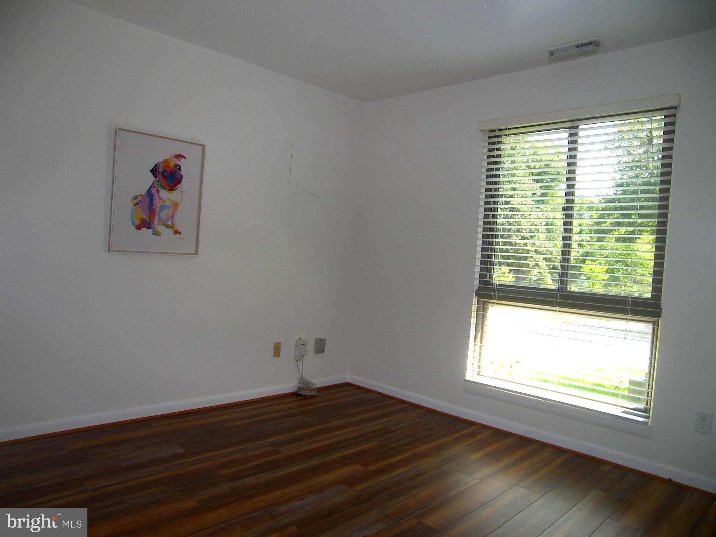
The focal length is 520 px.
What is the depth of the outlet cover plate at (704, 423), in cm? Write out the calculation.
Edge pixels: (703, 411), (703, 434)
True size ~ 11.5 cm
Size in the image = 434 - 411 = 23 px
Depth = focal length * true size / size in the image = 520 * 11.5 / 23 = 260.0 cm
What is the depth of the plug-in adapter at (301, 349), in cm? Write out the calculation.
Edge pixels: (300, 338), (299, 360)
True size ~ 18.0 cm
Size in the image = sqrt((300 - 299)**2 + (360 - 338)**2) = 22 px
Depth = focal length * true size / size in the image = 520 * 18.0 / 22 = 425.5 cm
